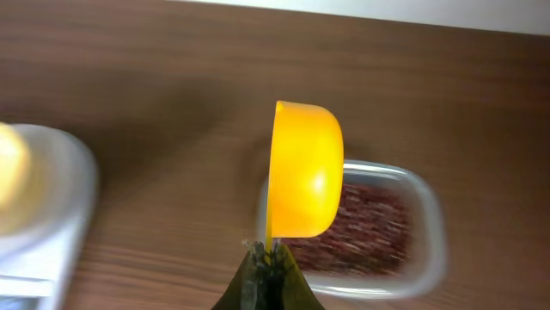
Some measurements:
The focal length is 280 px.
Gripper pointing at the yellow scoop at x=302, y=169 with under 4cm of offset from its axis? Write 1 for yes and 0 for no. 1
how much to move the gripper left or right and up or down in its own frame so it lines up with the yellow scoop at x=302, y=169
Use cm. right: 1.1cm, up: 2.3cm
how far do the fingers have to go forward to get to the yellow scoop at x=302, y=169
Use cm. about 2.0cm
